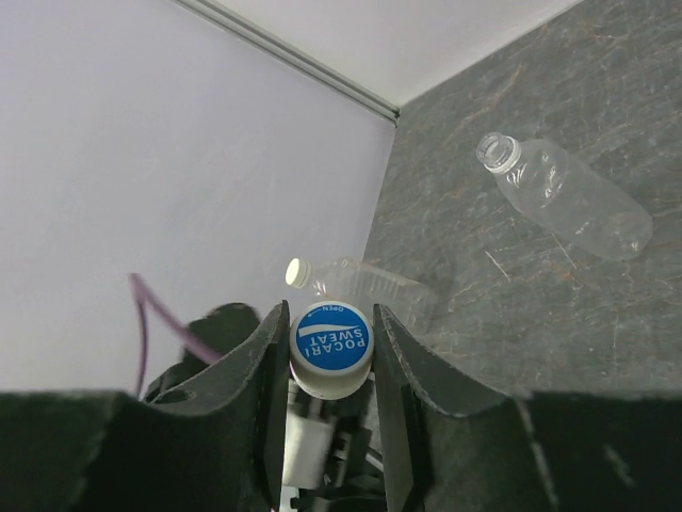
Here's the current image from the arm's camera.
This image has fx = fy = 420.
From the lens, the point at (635, 197) is about 43 cm away.
The extra depth of the point at (44, 170) over the point at (566, 101) is 15 cm.
The estimated depth of the point at (632, 116) from the camera is 46 cm.
The camera is separated from the point at (491, 358) by 53 cm.
